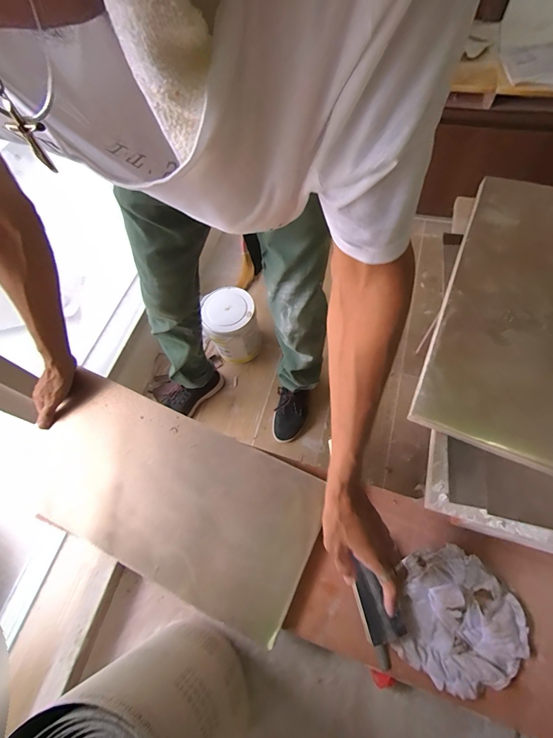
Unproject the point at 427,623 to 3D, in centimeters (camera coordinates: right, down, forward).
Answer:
(21.7, 36.6, 48.2)

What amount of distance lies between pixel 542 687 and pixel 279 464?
0.456 m

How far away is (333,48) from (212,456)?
21.37 inches

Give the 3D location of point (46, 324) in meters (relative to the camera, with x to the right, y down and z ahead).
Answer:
(-0.367, -0.071, 0.532)

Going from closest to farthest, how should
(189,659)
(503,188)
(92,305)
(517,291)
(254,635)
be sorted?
(189,659) < (254,635) < (517,291) < (503,188) < (92,305)

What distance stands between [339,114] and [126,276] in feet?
4.800

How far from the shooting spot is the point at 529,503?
42.8 centimetres

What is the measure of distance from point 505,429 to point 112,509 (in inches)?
24.16

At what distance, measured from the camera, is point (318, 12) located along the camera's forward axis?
0.135m

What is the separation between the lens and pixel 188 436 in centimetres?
59.5

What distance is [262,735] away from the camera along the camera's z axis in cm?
50.1

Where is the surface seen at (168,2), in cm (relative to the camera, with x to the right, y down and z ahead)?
(-3.6, -12.2, 11.2)

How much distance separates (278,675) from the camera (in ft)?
1.689

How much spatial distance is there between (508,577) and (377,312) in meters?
0.498

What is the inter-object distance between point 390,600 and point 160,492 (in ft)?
1.226

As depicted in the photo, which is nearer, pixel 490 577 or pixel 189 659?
pixel 189 659

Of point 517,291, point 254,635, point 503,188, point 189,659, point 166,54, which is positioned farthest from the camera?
point 503,188

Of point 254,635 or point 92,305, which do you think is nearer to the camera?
point 254,635

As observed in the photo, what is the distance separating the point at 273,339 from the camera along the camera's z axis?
4.015ft

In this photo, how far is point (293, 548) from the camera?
0.534 meters

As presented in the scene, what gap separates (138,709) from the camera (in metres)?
0.301

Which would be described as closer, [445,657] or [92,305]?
[445,657]

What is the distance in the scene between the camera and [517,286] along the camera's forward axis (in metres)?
0.548
